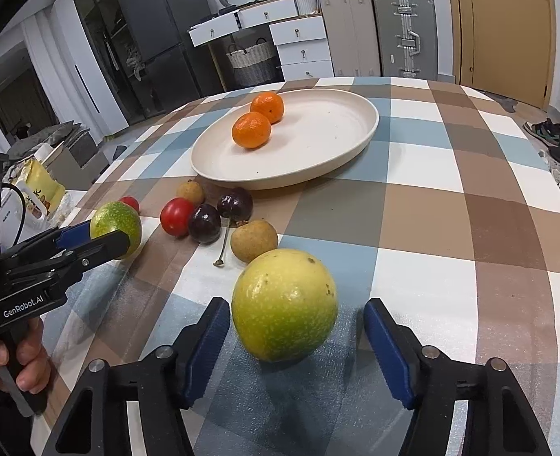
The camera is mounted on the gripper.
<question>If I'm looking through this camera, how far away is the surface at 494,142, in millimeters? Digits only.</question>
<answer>184</answer>
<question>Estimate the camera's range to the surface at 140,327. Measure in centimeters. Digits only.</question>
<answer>15.1</answer>
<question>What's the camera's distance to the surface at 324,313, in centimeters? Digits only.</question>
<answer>9.2</answer>
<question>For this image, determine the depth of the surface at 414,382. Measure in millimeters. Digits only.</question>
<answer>57</answer>
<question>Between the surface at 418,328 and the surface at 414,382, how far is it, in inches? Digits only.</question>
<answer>2.3</answer>
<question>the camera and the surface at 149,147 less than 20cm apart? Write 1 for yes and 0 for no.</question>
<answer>0</answer>
